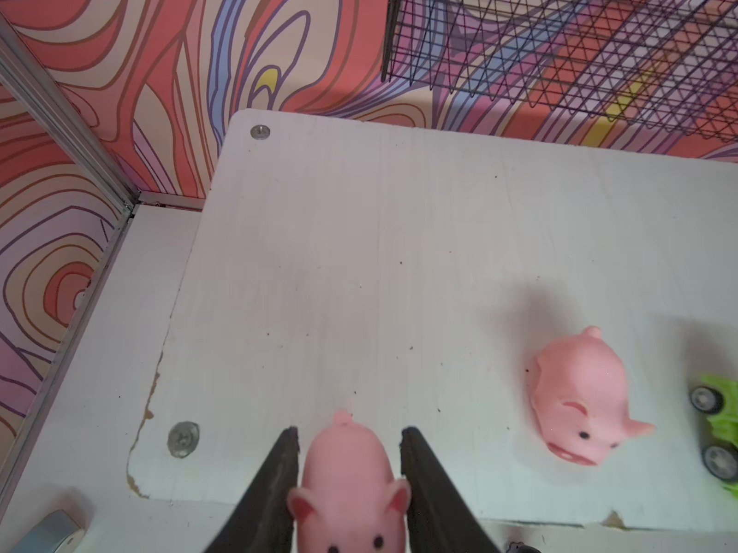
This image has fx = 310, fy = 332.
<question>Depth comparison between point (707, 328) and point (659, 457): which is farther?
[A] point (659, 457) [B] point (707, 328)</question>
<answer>[B] point (707, 328)</answer>
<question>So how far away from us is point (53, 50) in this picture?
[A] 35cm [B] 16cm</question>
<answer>[A] 35cm</answer>
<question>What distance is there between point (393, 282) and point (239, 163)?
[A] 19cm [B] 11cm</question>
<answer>[B] 11cm</answer>
